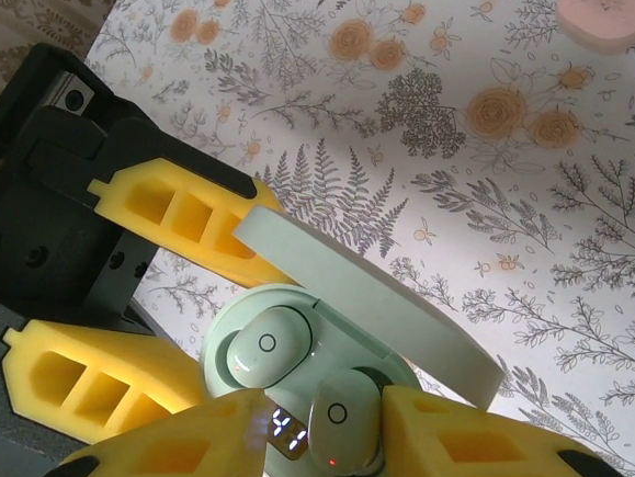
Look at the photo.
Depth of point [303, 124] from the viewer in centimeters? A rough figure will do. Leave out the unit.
39
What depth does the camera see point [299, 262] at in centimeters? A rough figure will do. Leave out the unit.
8
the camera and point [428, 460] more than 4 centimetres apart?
Yes
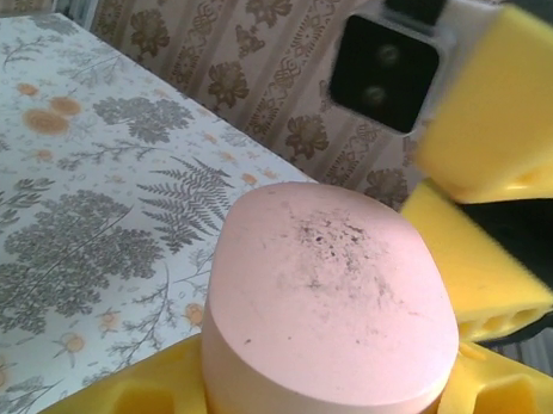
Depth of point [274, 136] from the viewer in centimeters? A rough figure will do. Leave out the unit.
71
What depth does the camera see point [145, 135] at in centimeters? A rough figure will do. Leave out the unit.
53
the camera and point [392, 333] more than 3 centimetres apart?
Yes
